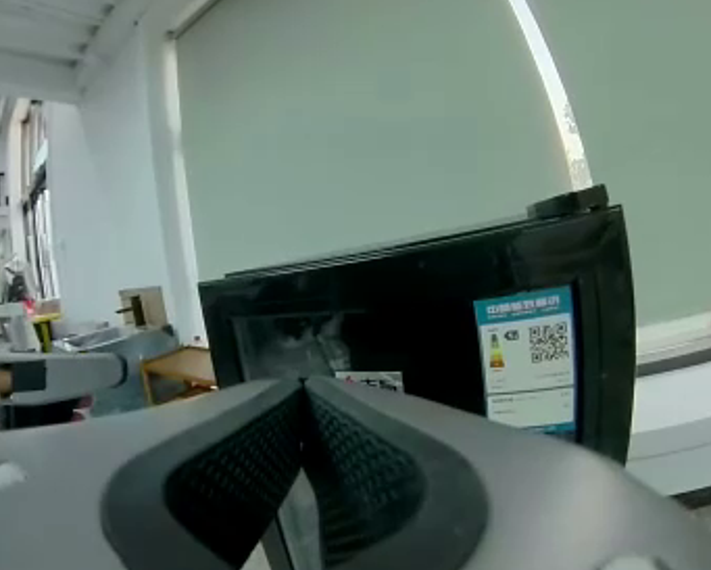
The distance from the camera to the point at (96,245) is 179 cm.
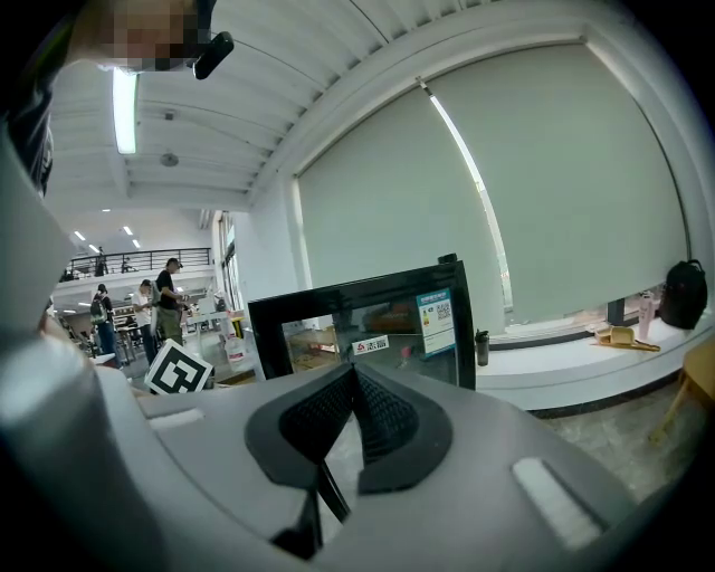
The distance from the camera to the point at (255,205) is 229 cm.
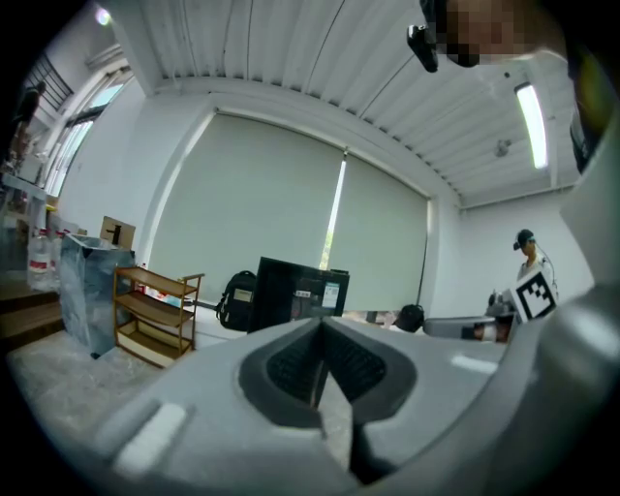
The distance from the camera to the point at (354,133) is 150 cm.
